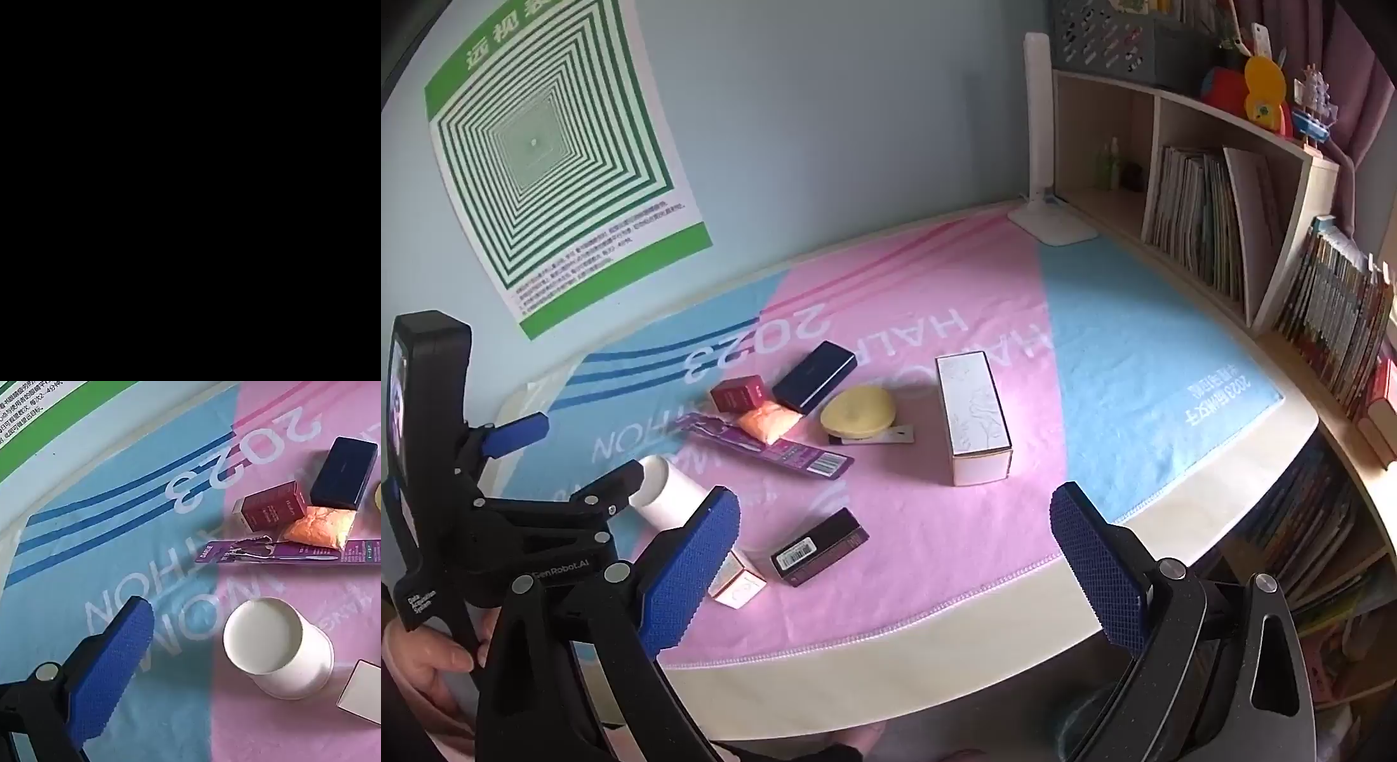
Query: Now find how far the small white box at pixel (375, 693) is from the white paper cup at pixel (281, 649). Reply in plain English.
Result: The segment joining the white paper cup at pixel (281, 649) and the small white box at pixel (375, 693) has a length of 0.076 m.
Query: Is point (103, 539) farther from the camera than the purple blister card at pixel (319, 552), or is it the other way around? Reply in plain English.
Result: Of point (103, 539) and the purple blister card at pixel (319, 552), the more distant from the viewpoint is point (103, 539).
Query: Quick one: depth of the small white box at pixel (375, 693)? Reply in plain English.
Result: Seen from the camera, the small white box at pixel (375, 693) lies at a depth of 0.191 m.
